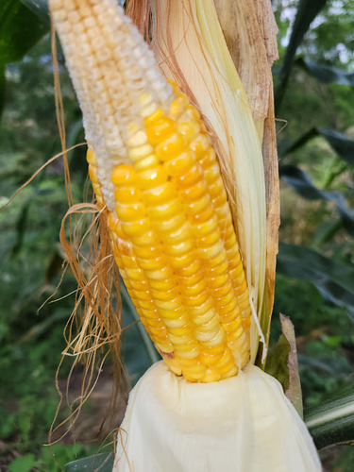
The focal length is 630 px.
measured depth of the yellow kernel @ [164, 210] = 213 millimetres
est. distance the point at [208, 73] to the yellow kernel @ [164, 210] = 55 millimetres
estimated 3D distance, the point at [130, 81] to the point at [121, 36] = 14 millimetres
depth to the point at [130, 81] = 204 millimetres
